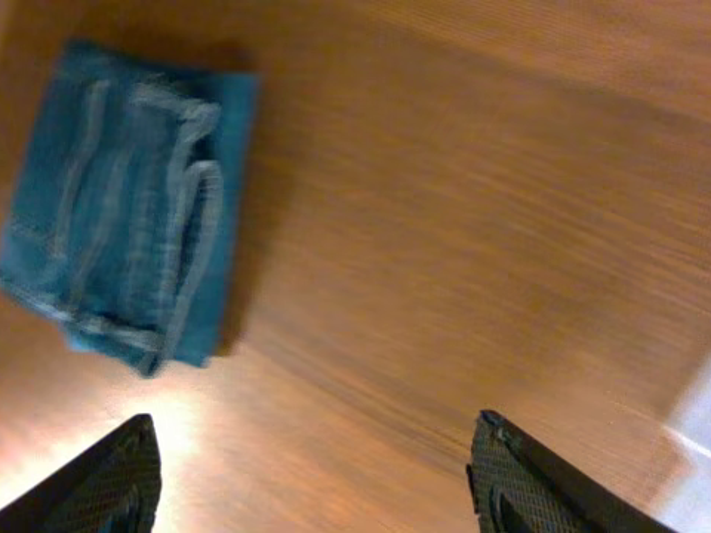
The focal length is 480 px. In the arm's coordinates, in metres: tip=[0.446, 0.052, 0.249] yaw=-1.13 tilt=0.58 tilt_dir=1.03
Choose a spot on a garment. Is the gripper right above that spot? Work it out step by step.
Garment: pixel (119, 236)
Where the gripper would land: (442, 322)
Offset right in the picture: about -0.237 m
Offset up in the picture: about 0.061 m
Picture right, in the arm's axes = (cos(yaw), sin(yaw)) = (cos(-1.13), sin(-1.13)) = (0.427, -0.904)
Picture up, in the arm's axes = (-sin(yaw), cos(yaw)) = (0.904, 0.427)
Move = offset right * picture right + offset up * picture up = -0.237 * (0.427, -0.904) + 0.061 * (0.904, 0.427) = (-0.046, 0.240) m
Goal = tip + move = (0.446, 0.052) + (-0.046, 0.240) = (0.400, 0.292) m
Length of the move = sqrt((-0.046)^2 + 0.240^2) = 0.244 m
Lined up (within 0.02 m)? 0.244 >= 0.02, so no
